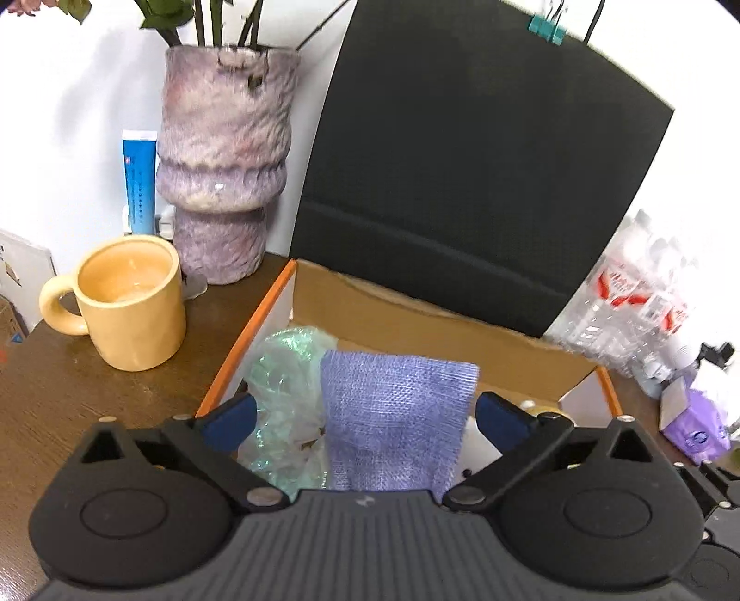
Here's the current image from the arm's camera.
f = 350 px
Tell me the distance from the camera to the spot at pixel (x=502, y=58). In centimeters, please. A rough figure will do.
=> 18
Guess how far the spot at pixel (x=210, y=403) is from the lens. In centimeters, please. A rough figure will do.
=> 17
Would the spot at pixel (x=98, y=122) be more than 20 centimetres from the camera in this shot? Yes or no?
=> yes
Would the spot at pixel (x=501, y=430) be more than 30 centimetres from the camera in this shot? Yes or no?
=> no
How far into the scene is the spot at pixel (x=111, y=265), counting from the camera? In centimeters, please. A rough figure will do.
=> 24
Where along the depth axis is the spot at pixel (x=488, y=432), counting from the camera? In centimeters, please. A rough figure will do.
=> 13
